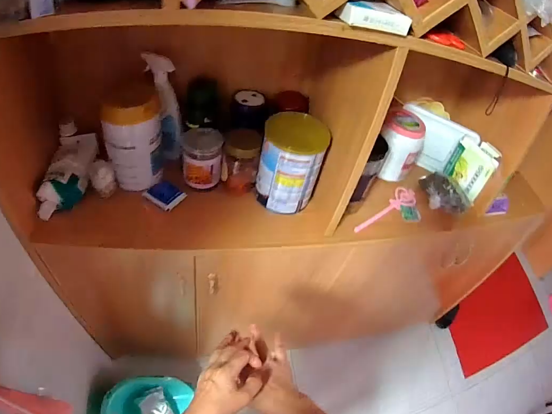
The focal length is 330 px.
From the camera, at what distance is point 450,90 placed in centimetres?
79.7

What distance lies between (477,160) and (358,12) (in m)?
0.628

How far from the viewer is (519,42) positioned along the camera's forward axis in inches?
16.48

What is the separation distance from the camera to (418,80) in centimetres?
81.4

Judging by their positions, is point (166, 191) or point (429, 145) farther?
point (429, 145)

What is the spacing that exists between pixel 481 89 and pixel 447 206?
0.330m

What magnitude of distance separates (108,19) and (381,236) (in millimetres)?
740

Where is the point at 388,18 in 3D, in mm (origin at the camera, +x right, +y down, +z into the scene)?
(152, -231, 348)

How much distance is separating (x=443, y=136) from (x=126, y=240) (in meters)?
0.890

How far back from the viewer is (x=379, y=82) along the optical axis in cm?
46.1

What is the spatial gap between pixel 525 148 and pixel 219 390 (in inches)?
35.04

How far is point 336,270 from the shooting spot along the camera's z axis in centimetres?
81.8

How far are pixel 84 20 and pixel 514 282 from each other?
10.817ft

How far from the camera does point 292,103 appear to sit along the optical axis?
74.6 cm

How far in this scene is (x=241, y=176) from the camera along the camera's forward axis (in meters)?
0.707

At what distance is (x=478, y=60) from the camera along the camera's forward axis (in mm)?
432

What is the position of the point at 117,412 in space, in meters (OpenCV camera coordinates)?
(-0.511, 0.750, 0.882)

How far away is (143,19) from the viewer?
0.295m

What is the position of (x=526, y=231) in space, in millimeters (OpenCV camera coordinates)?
(1118, 154, 1136)
